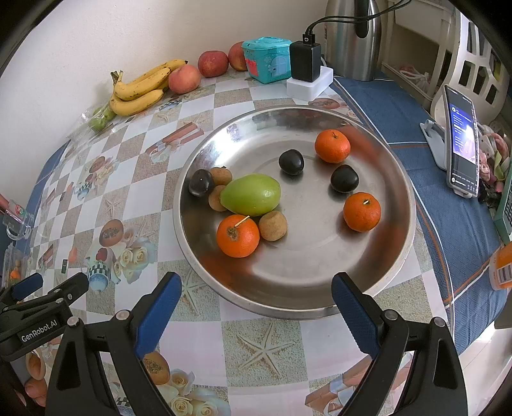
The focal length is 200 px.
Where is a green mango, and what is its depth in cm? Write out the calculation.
Location: (251, 194)
Edge pixels: (223, 189), (280, 199)
Size in the image = sqrt((280 - 223)**2 + (199 - 189)**2) = 58 px
Physical size ~ 5.1 cm
Depth = focal length * physical size / size in the image = 200 * 5.1 / 58 = 17.6 cm
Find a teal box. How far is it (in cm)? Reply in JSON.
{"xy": [266, 59], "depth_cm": 25.9}
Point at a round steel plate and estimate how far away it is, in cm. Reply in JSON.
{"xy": [320, 300], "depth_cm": 13.1}
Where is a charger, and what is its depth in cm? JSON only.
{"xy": [305, 62], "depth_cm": 21.6}
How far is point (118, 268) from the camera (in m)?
0.188
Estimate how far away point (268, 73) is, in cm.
28.9
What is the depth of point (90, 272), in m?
0.190
